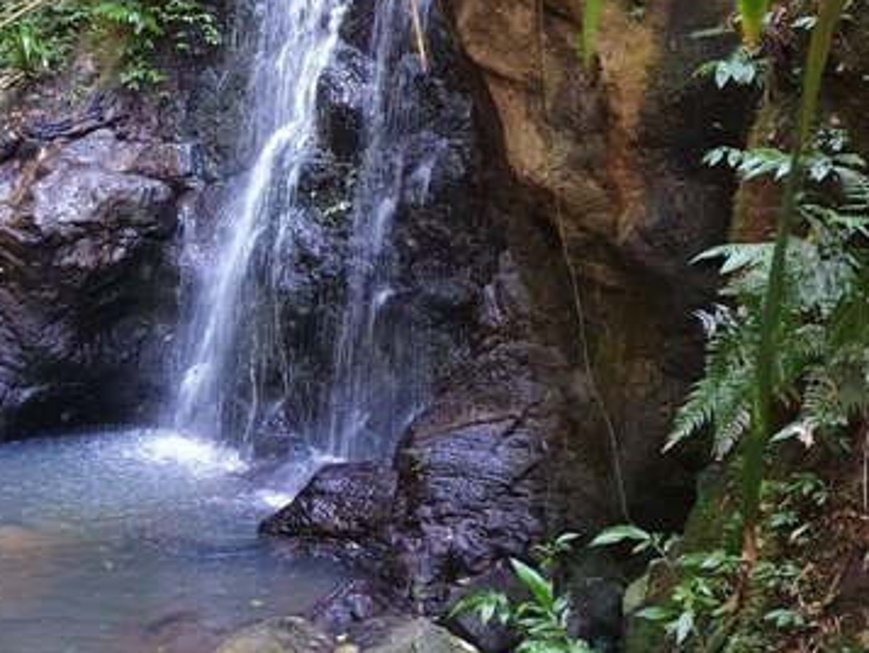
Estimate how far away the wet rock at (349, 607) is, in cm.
432.8
